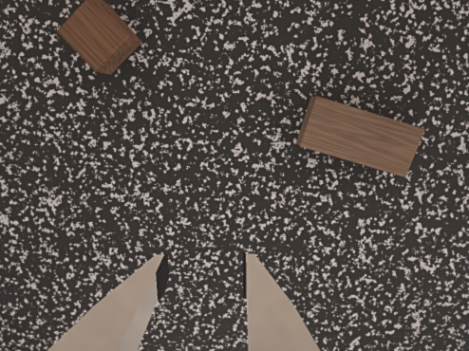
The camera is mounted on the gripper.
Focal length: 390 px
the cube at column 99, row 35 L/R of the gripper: left
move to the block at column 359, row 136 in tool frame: right 83 millimeters, then up 45 millimeters, then forward 79 millimeters
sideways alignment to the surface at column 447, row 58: right 137 millimeters
